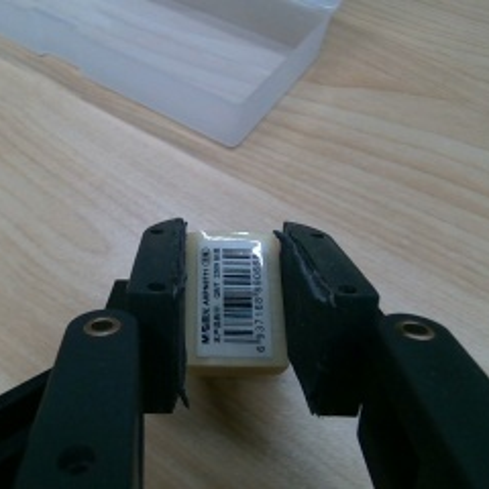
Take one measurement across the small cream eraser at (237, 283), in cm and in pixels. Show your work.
Actual size ≈ 3.2 cm
Endpoints: (237, 233), (237, 375)
Size in pixels = 375 - 233 = 142 px
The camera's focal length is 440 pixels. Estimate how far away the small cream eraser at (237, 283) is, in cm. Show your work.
Depth = focal length × actual size / size in pixels = 440 × 3.2 / 142 = 9.9 cm
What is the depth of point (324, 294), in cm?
7.6
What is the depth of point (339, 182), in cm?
15.0
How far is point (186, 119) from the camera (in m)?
0.163
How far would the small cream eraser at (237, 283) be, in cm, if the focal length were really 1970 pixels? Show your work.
Depth = focal length × actual size / size in pixels = 1970 × 3.2 / 142 = 44.4 cm
